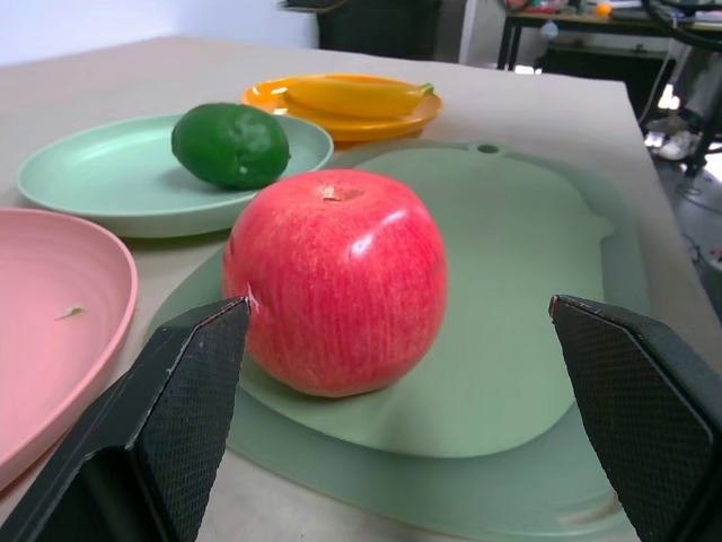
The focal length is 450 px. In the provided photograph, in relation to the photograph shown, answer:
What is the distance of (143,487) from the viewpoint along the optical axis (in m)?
0.06

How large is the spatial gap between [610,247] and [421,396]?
0.16 m

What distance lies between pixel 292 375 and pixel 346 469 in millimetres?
34

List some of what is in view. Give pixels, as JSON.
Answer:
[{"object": "banana", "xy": [351, 95]}]

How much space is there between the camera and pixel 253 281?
13.0cm

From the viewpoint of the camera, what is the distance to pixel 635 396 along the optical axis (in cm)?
7.1

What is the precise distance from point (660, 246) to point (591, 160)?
0.445 feet

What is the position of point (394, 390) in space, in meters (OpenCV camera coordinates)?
(0.012, 0.042, 0.160)

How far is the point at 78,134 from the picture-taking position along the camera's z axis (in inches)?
12.41

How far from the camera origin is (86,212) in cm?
21.7

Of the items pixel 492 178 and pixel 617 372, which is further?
pixel 492 178

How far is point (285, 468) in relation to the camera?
0.452 ft

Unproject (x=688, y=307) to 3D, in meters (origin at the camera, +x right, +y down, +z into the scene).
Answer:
(0.158, 0.017, 0.210)

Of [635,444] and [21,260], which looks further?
[21,260]

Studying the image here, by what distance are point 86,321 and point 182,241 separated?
73mm

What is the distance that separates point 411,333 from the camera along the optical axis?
13.8 centimetres

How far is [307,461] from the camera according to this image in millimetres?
139

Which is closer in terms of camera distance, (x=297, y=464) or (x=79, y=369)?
(x=297, y=464)
